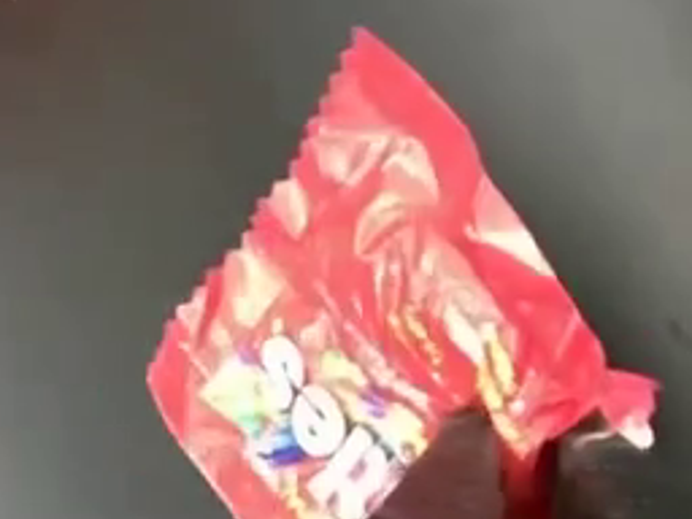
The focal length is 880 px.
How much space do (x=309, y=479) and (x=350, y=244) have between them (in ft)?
0.11

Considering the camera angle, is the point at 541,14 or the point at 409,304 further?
the point at 541,14

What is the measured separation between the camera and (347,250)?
0.12 m

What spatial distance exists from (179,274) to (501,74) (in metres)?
0.06

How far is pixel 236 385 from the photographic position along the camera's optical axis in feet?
0.43

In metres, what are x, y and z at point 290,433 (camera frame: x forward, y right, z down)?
(0.125, -0.007, 0.025)

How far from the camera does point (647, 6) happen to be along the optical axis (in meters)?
0.13

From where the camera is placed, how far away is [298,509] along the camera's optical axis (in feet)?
0.41

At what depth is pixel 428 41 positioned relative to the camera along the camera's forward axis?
140mm

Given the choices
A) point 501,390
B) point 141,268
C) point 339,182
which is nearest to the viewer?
point 501,390

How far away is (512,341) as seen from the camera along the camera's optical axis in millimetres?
106

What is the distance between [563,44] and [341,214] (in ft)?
0.15

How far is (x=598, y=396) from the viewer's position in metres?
0.10

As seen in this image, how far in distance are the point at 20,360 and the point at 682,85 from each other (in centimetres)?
11.7

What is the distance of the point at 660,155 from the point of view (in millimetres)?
132

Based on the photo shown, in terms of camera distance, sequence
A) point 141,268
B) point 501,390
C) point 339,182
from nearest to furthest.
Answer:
point 501,390 → point 339,182 → point 141,268

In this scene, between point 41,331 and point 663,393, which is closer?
point 663,393

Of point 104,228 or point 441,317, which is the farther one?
point 104,228

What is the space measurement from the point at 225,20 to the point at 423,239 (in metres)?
0.06

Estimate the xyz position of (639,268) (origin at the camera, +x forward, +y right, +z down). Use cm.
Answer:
(13.2, 4.6, 0.1)

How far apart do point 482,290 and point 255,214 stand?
0.05m

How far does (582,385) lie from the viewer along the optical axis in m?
0.10

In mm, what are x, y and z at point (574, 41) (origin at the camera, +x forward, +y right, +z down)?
(135, 36, -34)
